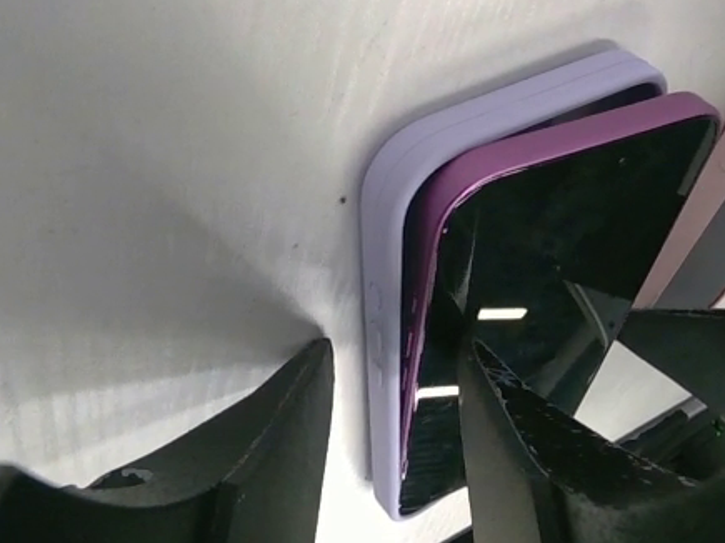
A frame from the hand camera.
Where along the depth axis is pixel (605, 455), counting from the camera?
Answer: 0.080 meters
In this image, which is closer: pixel (249, 152) or pixel (289, 350)?
Answer: Pixel (249, 152)
Report the depth value at pixel (104, 244).
Answer: 0.098 meters
Tell me the distance from the viewpoint to pixel (44, 357).
Answer: 0.105 meters
closest to cam between pixel (705, 77) and pixel (215, 79)?
Answer: Pixel (215, 79)
Roughly how far is pixel (605, 455) from pixel (104, 244) in the actual scene?
Answer: 0.076 meters
